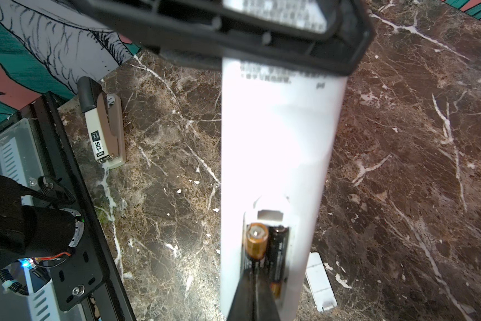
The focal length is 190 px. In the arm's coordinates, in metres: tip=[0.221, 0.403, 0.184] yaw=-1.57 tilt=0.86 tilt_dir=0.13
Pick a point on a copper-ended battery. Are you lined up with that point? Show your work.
Copper-ended battery: at (256, 239)
Where the gripper would land if it went straight down: (267, 261)
Gap right in the picture: about 0.006 m (measured in the arm's xy plane; from this camera angle, the point appears left of the landing spot)
Gap up in the picture: about 0.017 m
Picture right, in the arm's axes = (cos(yaw), sin(yaw)) = (cos(-1.57), sin(-1.57)) = (0.001, -1.000)
Picture up, in the arm's axes = (-sin(yaw), cos(yaw)) = (1.000, 0.001)
Move = gap right * picture right + gap up * picture up = 0.006 * (0.001, -1.000) + 0.017 * (1.000, 0.001) = (0.017, -0.006) m
Target = tip + move = (0.221, 0.403) + (0.017, -0.006) = (0.238, 0.397) m
Length of the move = sqrt(0.017^2 + (-0.006)^2) = 0.018 m
Lined up (within 0.02 m)? 0.018 < 0.02, so yes
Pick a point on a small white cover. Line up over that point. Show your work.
Small white cover: at (321, 283)
Where the gripper would land if it went straight down: (267, 261)
Gap right in the picture: about 0.068 m
Gap up in the picture: about -0.023 m
Picture right, in the arm's axes = (cos(yaw), sin(yaw)) = (cos(-1.57), sin(-1.57)) = (0.001, -1.000)
Picture up, in the arm's axes = (-sin(yaw), cos(yaw)) = (1.000, 0.001)
Move = gap right * picture right + gap up * picture up = 0.068 * (0.001, -1.000) + (-0.023) * (1.000, 0.001) = (-0.023, -0.068) m
Target = tip + move = (0.221, 0.403) + (-0.023, -0.068) = (0.198, 0.335) m
Length of the move = sqrt((-0.023)^2 + (-0.068)^2) = 0.072 m
Already lined up (within 0.02 m)? 0.072 >= 0.02, so no
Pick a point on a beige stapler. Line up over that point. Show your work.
Beige stapler: at (104, 126)
Where the gripper would land if it went straight down: (267, 261)
Gap right in the picture: about -0.266 m
Gap up in the picture: about 0.195 m
Picture right, in the arm's axes = (cos(yaw), sin(yaw)) = (cos(-1.57), sin(-1.57)) = (0.001, -1.000)
Picture up, in the arm's axes = (-sin(yaw), cos(yaw)) = (1.000, 0.001)
Move = gap right * picture right + gap up * picture up = -0.266 * (0.001, -1.000) + 0.195 * (1.000, 0.001) = (0.195, 0.266) m
Target = tip + move = (0.221, 0.403) + (0.195, 0.266) = (0.416, 0.669) m
Length of the move = sqrt(0.195^2 + 0.266^2) = 0.330 m
Already lined up (within 0.02 m)? 0.330 >= 0.02, so no
